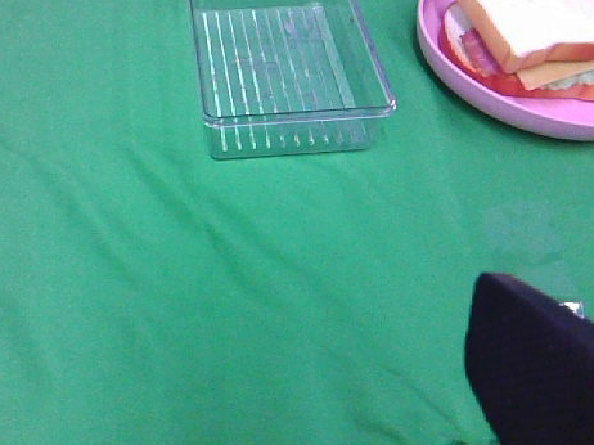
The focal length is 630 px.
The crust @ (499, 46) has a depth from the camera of 47.7 cm.
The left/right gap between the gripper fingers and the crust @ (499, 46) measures 21.9 cm right.
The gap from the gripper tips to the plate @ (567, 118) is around 42.2 cm.
